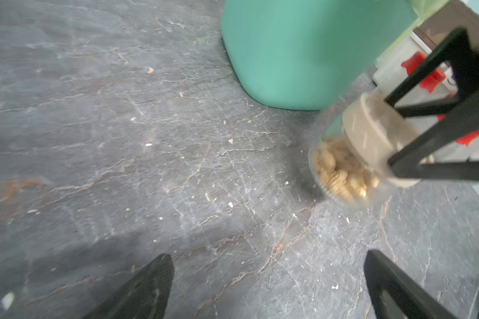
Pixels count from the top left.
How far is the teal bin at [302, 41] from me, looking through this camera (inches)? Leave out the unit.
7.5
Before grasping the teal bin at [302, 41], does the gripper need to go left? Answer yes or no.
no
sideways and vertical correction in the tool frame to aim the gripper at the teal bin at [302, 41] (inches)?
right: 1.4 and up: 3.9
